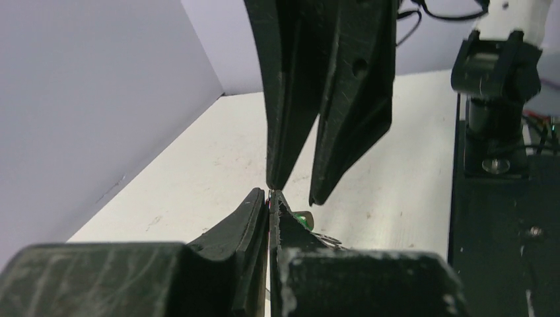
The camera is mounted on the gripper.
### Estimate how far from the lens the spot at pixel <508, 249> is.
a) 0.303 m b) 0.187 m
a

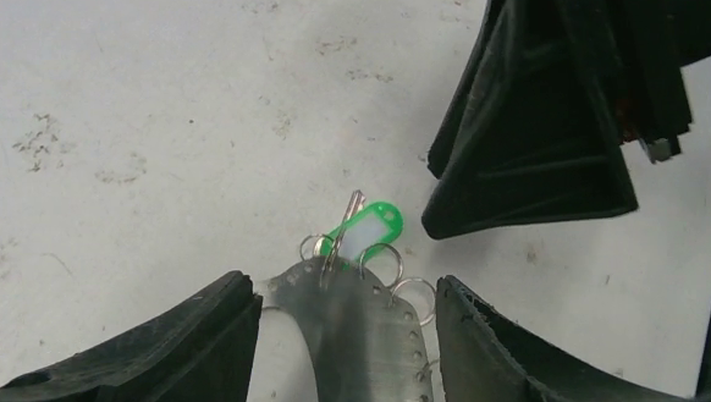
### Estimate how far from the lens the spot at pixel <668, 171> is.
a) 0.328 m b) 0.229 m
a

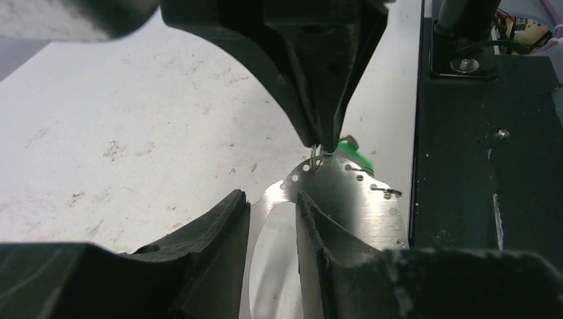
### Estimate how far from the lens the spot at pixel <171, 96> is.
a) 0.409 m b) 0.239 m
a

